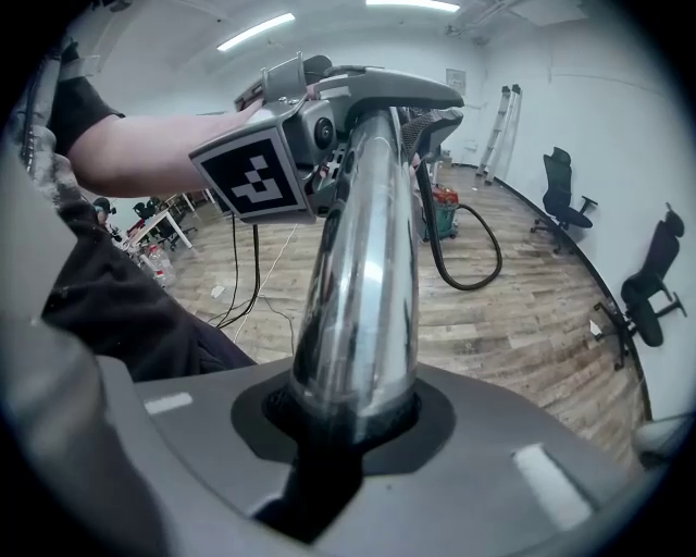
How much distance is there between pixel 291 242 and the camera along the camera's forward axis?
168.8 cm

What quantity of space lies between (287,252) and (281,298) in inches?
21.83

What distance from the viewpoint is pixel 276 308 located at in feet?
3.72

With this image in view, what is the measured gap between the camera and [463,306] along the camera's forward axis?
0.95 m

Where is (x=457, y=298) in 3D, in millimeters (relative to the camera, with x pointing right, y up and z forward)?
(764, -179, 995)

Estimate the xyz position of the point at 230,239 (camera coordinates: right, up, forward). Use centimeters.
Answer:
(-163.3, 46.1, 201.6)

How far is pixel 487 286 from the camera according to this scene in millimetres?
1006

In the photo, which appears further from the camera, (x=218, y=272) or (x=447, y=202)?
(x=218, y=272)

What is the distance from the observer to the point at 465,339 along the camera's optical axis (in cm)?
79.9

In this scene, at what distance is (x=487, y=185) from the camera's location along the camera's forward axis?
2252mm

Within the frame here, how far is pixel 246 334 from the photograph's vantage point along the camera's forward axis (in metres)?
1.01

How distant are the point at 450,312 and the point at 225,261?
7.332ft

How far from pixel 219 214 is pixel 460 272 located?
4.22 m

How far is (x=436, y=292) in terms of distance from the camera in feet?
3.48

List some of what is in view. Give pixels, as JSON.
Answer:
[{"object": "tube", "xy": [358, 261]}]

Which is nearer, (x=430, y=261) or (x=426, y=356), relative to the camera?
(x=426, y=356)

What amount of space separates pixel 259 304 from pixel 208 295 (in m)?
0.71

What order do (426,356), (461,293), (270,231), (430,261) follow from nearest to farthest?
(426,356) → (461,293) → (430,261) → (270,231)
